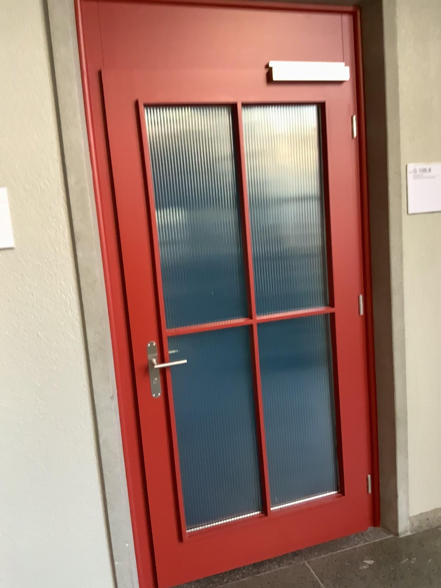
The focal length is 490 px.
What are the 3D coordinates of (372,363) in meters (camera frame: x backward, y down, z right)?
(-2.29, 0.33, 0.70)

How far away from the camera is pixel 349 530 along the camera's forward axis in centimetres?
236

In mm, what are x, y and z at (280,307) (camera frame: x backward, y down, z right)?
(-2178, 68, 259)

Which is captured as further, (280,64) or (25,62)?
(280,64)

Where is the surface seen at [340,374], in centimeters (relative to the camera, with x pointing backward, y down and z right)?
(-224, 37, 54)

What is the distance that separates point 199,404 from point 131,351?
37cm

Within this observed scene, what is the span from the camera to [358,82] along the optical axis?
2.13 m

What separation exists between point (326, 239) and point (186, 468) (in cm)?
115

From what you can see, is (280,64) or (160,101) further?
(280,64)

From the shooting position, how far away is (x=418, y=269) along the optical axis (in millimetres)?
2232

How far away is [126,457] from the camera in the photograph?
200 centimetres

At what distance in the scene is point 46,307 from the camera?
1766mm

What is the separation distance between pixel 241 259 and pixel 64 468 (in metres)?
1.06

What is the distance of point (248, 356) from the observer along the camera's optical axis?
2117 mm

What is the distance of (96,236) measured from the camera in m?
1.82

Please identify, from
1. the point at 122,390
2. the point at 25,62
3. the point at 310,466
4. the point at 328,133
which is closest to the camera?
the point at 25,62

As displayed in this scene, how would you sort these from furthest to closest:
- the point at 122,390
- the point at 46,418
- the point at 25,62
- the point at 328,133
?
the point at 328,133, the point at 122,390, the point at 46,418, the point at 25,62

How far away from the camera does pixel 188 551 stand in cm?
211

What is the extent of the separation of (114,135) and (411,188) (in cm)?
128

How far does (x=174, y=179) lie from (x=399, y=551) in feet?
7.24

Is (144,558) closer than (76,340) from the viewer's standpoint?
No

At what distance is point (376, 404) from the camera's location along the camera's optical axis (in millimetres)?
2309

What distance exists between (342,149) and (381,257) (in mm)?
497
